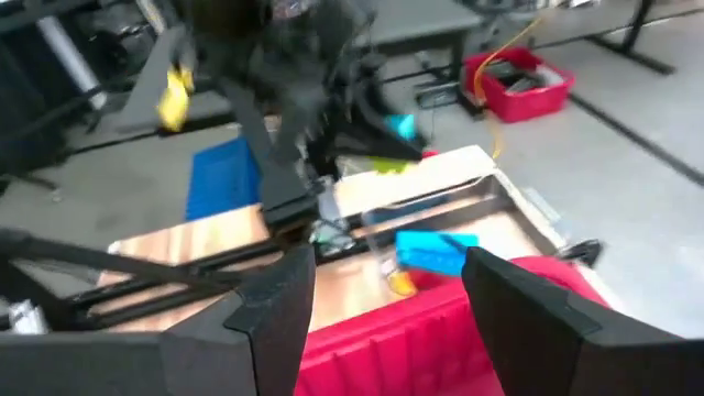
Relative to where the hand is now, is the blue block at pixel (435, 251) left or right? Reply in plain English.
With the gripper as reference, the blue block at pixel (435, 251) sits to the right.
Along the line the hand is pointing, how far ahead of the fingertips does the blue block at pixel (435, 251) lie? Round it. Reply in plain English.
Measured along the approach axis, the fingertips are short of the blue block at pixel (435, 251) by 36cm.
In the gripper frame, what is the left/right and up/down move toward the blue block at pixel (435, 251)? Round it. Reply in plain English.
To line the gripper up with the blue block at pixel (435, 251) in its own frame, it should move 10cm to the right and 20cm down.
